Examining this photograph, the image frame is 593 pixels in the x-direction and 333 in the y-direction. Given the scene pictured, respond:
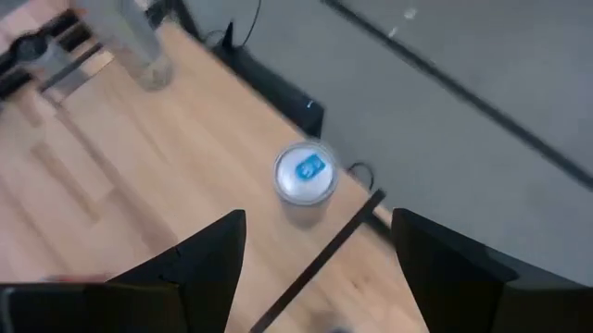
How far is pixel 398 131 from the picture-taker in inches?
57.27

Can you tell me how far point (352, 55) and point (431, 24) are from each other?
1.614 feet

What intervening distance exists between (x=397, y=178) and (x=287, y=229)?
3.711ft

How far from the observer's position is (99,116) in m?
0.41

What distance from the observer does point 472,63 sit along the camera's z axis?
5.157ft

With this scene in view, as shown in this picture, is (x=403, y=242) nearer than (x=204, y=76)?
Yes

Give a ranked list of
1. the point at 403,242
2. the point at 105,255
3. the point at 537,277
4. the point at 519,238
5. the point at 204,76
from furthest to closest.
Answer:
the point at 519,238 > the point at 105,255 > the point at 204,76 > the point at 403,242 > the point at 537,277

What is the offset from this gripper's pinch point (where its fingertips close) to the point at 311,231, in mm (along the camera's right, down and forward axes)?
(10, 55, 240)

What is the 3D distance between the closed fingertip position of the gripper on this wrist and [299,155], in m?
0.13

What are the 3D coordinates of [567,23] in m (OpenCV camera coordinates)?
(1.497, -0.792, 1.634)

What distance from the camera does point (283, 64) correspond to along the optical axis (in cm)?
160.2

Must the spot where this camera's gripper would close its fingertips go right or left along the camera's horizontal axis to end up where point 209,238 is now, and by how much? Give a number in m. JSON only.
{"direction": "left", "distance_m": 0.033}

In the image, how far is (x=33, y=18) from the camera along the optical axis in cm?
64.8

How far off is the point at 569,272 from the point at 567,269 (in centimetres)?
1.1

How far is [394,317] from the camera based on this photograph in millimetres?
450

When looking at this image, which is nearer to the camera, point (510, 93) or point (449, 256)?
point (449, 256)

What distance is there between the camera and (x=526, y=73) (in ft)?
5.07

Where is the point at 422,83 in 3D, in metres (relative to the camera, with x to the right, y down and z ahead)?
(0.659, -0.435, 1.541)

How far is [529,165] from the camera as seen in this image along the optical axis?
54.76 inches

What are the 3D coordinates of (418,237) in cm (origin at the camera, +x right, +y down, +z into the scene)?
(3.7, 2.0, 8.9)

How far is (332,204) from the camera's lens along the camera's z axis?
359 millimetres

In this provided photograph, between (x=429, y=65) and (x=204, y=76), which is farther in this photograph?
(x=429, y=65)

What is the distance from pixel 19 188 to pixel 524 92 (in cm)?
197.6

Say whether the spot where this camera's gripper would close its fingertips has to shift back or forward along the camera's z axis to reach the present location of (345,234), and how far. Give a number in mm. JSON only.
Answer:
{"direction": "forward", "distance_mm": 236}

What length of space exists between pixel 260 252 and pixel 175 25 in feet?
1.18

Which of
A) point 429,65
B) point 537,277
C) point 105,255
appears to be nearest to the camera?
point 537,277

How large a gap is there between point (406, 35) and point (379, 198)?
159.6 centimetres
